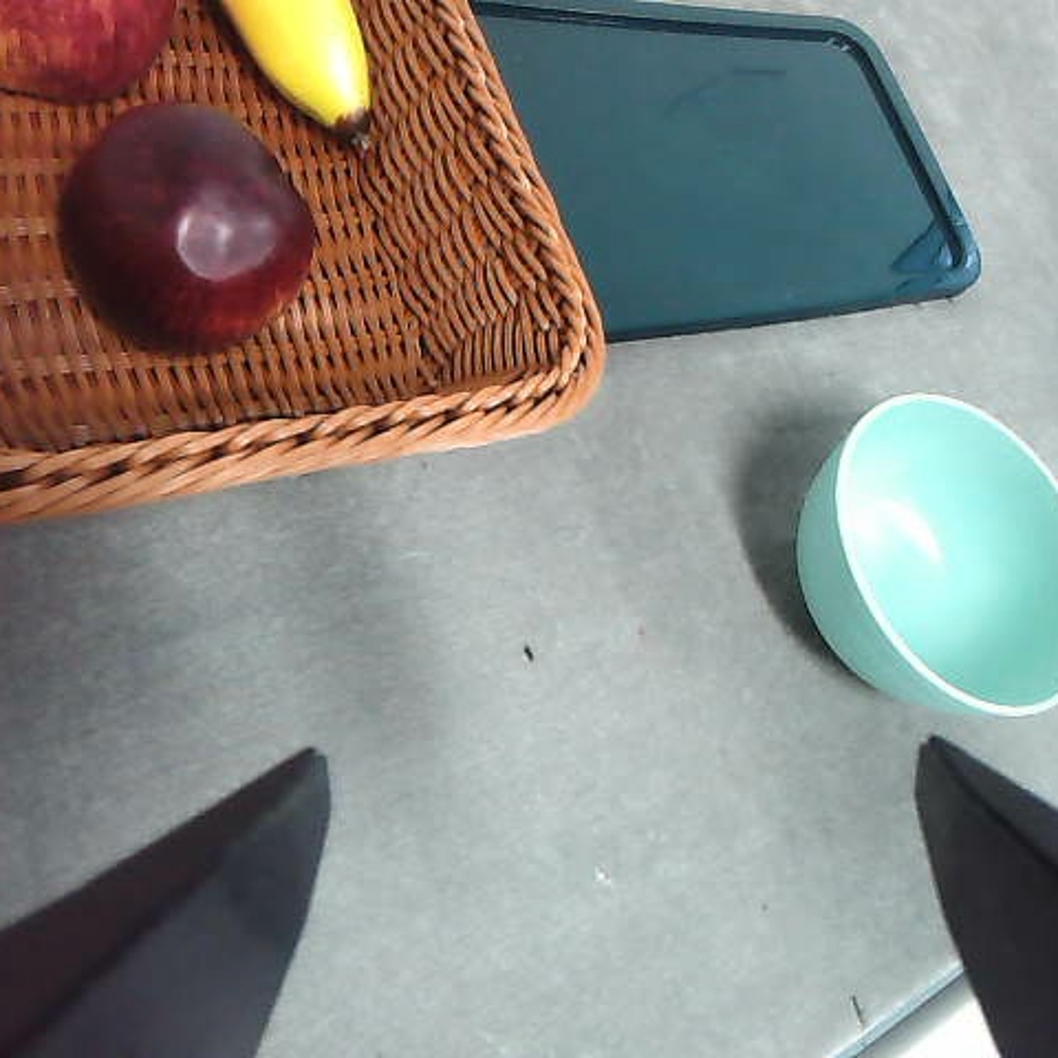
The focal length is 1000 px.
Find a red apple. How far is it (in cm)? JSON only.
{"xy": [186, 225], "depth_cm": 24.8}
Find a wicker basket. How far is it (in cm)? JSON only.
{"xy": [441, 329], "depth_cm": 33.1}
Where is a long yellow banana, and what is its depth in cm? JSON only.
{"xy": [305, 42], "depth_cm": 31.4}
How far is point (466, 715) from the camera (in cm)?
30.7
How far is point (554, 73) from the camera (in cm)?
42.1
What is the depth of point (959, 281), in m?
0.494
